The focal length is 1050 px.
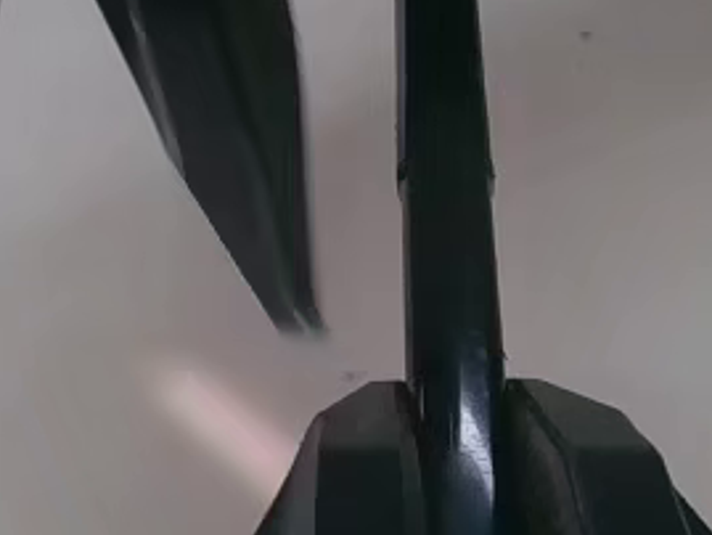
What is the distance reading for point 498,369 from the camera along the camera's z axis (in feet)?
0.309

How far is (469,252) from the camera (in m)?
0.100

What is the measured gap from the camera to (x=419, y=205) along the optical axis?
104 millimetres

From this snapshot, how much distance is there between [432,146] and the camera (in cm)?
10.8

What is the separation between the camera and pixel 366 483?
0.073 meters

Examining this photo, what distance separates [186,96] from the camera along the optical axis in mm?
97

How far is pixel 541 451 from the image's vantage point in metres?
0.080

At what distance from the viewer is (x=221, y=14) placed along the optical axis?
9.5 centimetres

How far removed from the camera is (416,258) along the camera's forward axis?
10.1 cm
